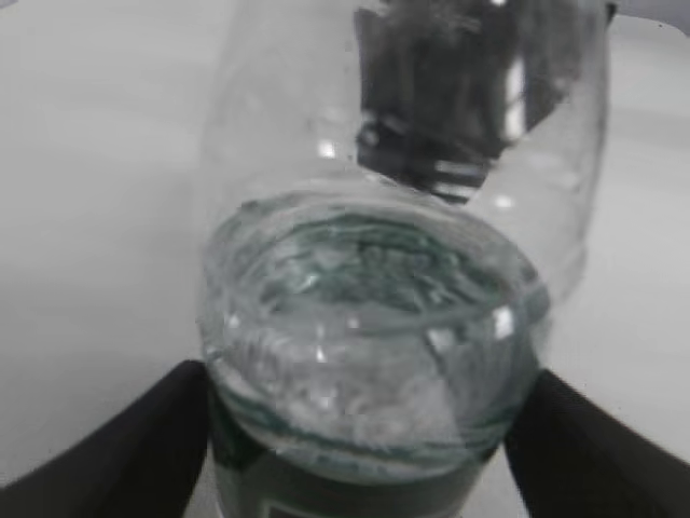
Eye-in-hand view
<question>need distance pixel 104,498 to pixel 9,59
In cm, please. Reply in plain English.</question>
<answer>Looks like 37.0 centimetres.</answer>
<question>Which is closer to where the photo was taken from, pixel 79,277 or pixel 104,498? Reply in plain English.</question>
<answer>Closer: pixel 104,498</answer>
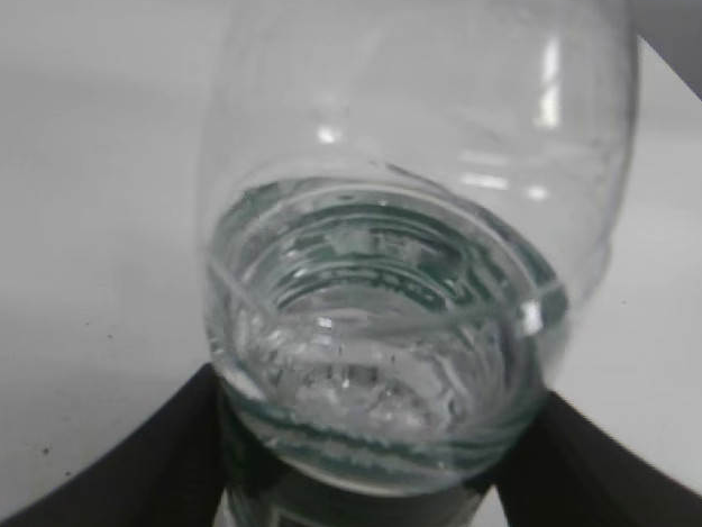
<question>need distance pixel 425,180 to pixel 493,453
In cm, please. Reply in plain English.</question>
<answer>Looks like 18.3 centimetres.</answer>
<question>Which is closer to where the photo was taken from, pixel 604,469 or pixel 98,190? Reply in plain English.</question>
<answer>Closer: pixel 604,469</answer>
